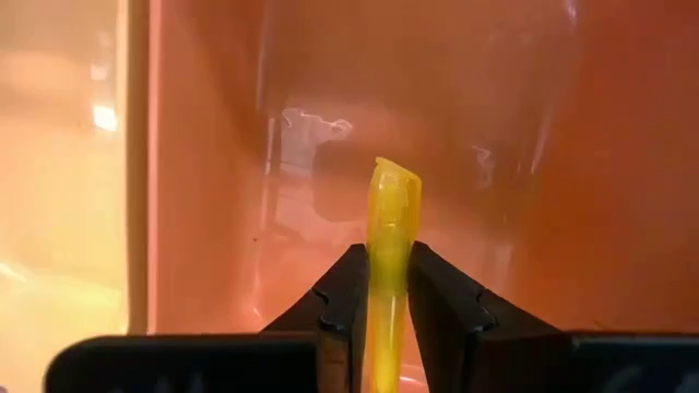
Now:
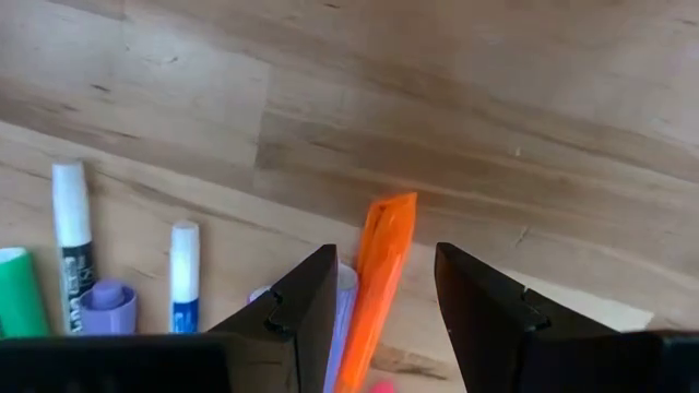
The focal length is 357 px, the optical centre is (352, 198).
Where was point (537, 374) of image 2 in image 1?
on the gripper
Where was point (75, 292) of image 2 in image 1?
out of view
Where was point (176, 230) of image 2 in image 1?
out of view
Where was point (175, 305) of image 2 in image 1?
out of view
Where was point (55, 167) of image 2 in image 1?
out of view
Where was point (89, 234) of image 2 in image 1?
out of view
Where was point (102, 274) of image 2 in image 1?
out of view
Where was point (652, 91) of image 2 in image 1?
out of view
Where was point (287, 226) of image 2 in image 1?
out of view
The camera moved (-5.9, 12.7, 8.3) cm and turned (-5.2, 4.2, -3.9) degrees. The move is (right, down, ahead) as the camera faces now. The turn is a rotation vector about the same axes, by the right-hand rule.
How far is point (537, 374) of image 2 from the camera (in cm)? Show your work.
Match in image 1: it moves with the camera, so can't triangulate
Depth by eye ≈ 5.6 cm
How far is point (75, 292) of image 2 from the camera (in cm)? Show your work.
Match in image 1: out of view, so can't triangulate
Depth by eye ≈ 13.1 cm
